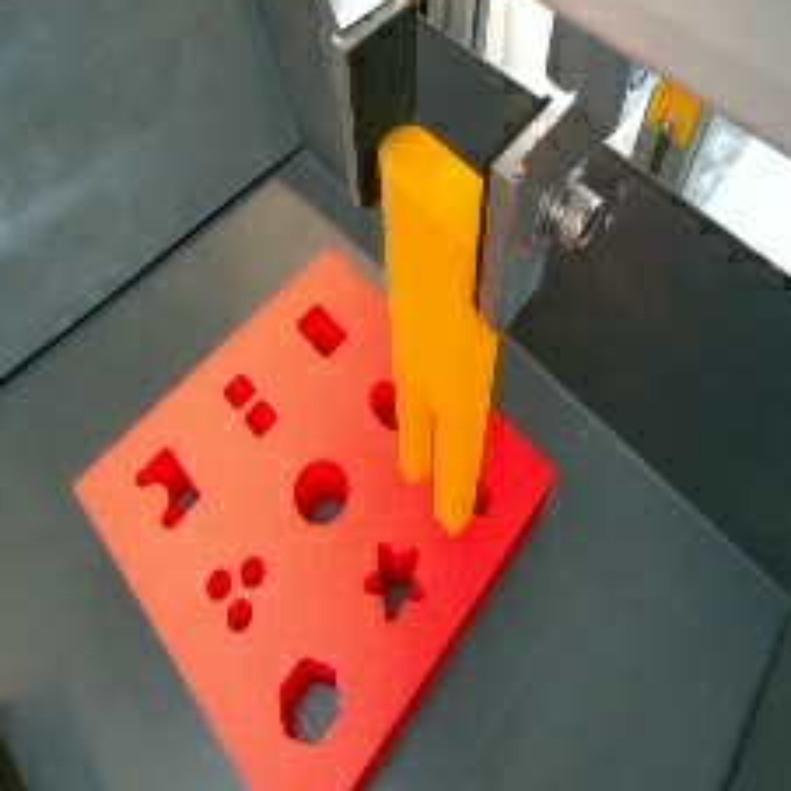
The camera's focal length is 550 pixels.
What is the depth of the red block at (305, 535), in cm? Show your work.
Real size ≈ 22.8 cm
Edge pixels: (167, 397), (435, 664)
Size in pixels = sqrt((435 - 167)^2 + (664 - 397)^2) = 378 px
Distance from the camera = focal length * real size / size in pixels = 550 * 22.8 / 378 = 33.2 cm
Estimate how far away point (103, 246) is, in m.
0.477
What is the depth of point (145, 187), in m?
0.496
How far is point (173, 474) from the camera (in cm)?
38.0
